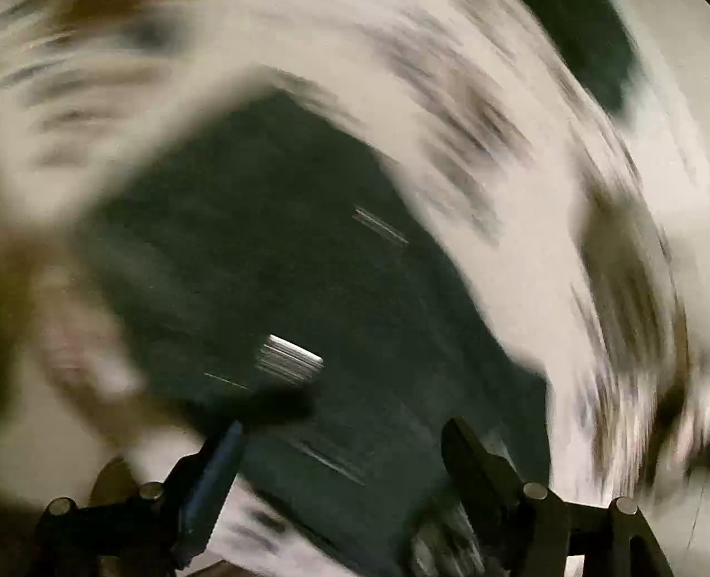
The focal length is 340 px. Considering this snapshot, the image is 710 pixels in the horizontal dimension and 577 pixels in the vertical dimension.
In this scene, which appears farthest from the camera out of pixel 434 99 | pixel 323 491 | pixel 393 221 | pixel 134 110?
pixel 434 99

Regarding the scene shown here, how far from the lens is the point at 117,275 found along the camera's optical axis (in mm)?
125

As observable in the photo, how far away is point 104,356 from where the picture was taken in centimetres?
12.6

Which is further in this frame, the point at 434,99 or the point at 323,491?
the point at 434,99

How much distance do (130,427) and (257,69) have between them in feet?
0.66

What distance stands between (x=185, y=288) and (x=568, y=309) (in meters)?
0.36

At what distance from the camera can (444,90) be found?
25.5 cm

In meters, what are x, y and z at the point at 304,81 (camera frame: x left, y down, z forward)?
(0.029, -0.124, 0.175)

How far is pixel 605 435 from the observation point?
37.3 cm

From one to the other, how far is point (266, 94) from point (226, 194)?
66 millimetres

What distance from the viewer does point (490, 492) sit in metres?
0.07

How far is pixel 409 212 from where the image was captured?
208 mm

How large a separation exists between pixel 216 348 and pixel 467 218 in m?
0.20

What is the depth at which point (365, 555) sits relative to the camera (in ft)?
0.56

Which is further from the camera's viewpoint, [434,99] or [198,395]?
[434,99]

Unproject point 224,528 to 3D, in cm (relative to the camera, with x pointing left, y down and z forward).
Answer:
(7.0, 12.7, 13.9)

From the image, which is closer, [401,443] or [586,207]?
[401,443]

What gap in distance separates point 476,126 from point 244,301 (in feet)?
0.84

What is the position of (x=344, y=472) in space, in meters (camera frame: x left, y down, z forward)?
(0.005, 0.102, 0.171)

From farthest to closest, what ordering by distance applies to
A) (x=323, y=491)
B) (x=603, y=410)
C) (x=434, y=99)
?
(x=603, y=410)
(x=434, y=99)
(x=323, y=491)

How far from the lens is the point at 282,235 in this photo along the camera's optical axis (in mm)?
158

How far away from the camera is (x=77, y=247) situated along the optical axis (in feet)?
0.38

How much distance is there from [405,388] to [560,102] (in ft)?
1.99
